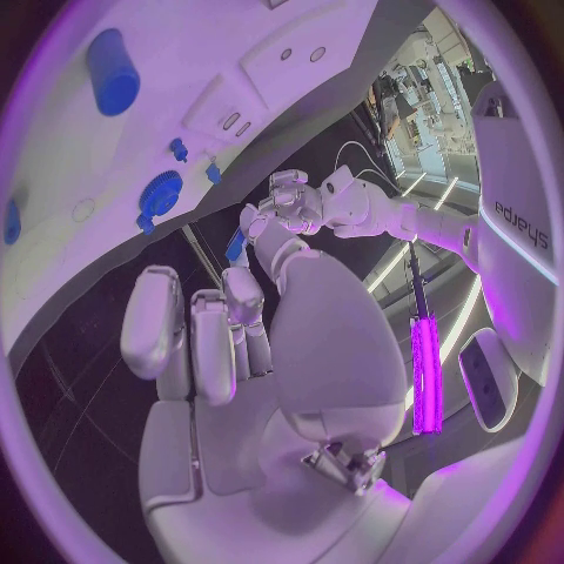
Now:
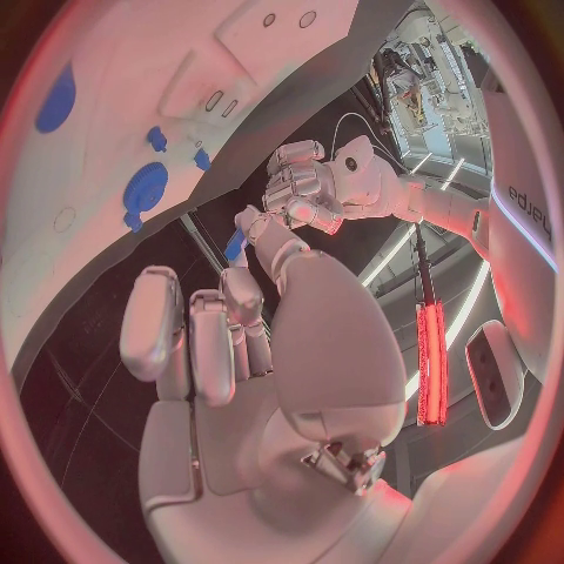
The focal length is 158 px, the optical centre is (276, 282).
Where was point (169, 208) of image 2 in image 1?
[178, 215]
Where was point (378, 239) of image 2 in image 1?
[373, 256]
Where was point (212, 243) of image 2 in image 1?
[211, 255]
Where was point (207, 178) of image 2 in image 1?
[214, 190]
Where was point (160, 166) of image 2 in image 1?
[177, 175]
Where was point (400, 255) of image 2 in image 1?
[394, 273]
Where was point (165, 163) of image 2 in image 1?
[181, 173]
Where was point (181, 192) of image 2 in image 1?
[191, 201]
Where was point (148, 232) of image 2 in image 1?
[155, 237]
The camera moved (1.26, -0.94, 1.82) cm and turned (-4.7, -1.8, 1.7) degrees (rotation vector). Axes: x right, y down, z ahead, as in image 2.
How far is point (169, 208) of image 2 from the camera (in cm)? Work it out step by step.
Match in image 1: (178, 215)
Lens distortion: too large to triangulate
Depth ~ 25.9 cm
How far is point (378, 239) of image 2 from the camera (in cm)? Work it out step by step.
Match in image 1: (373, 256)
Lens distortion: too large to triangulate
Depth ~ 132.4 cm
